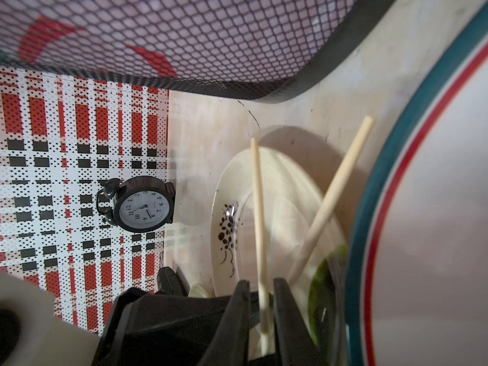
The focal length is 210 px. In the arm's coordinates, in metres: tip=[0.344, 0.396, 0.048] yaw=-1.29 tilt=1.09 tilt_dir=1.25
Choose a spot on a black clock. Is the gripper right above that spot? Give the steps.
Black clock: pixel (141, 206)
Where the gripper would land: (310, 281)
Gap right in the image ≈ -0.383 m
Gap up in the image ≈ 0.020 m
Image right, in the arm's axes = (cos(yaw), sin(yaw)) = (cos(-1.29), sin(-1.29)) = (0.277, -0.961)
Image up, in the arm's axes = (-sin(yaw), cos(yaw)) = (0.961, 0.277)
Move = gap right × image right + gap up × image up = -0.383 × (0.277, -0.961) + 0.020 × (0.961, 0.277) = (-0.087, 0.374) m
Goal = tip + move = (0.344, 0.396) + (-0.087, 0.374) = (0.257, 0.770) m
Distance to move = √((-0.087)² + 0.374²) = 0.384 m
Lined up (within 0.02 m)? 0.384 ≥ 0.02, so no
